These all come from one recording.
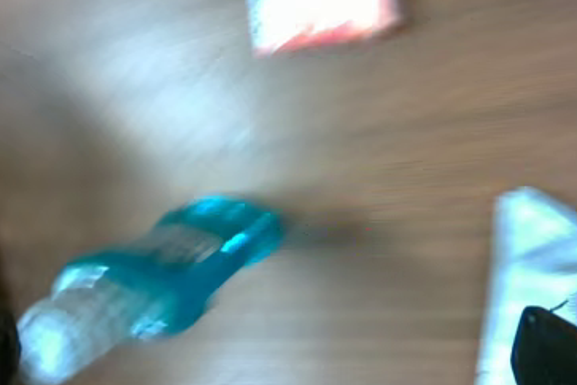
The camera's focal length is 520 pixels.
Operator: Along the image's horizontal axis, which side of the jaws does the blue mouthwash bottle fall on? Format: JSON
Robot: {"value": "left"}
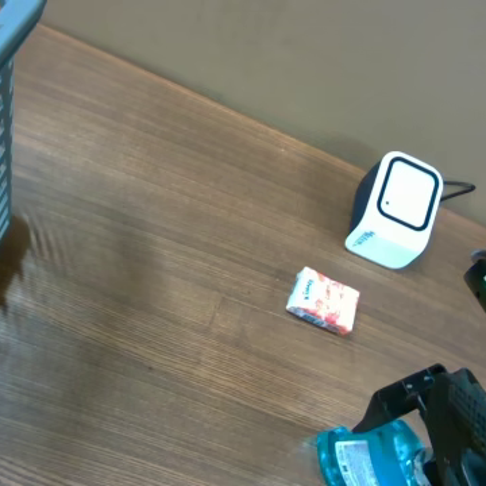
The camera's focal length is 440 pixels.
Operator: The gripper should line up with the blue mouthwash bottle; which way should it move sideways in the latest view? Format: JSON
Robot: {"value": "right"}
